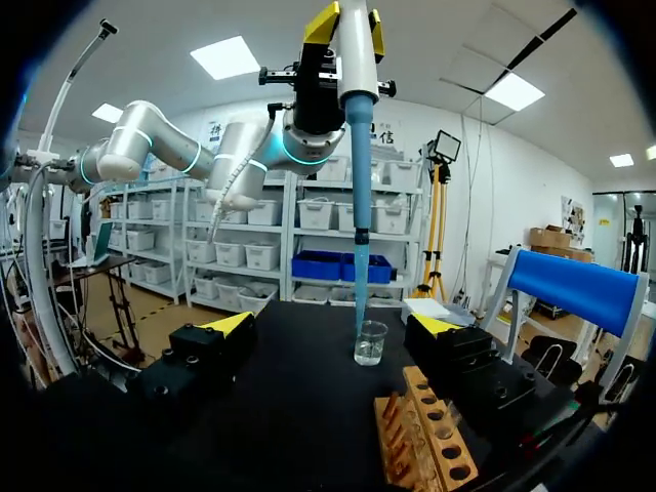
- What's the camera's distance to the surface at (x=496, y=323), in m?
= 1.57
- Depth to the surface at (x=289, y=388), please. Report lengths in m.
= 0.30
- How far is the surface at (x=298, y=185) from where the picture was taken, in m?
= 1.81
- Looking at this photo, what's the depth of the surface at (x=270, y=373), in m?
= 0.34
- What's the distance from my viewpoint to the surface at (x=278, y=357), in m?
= 0.40
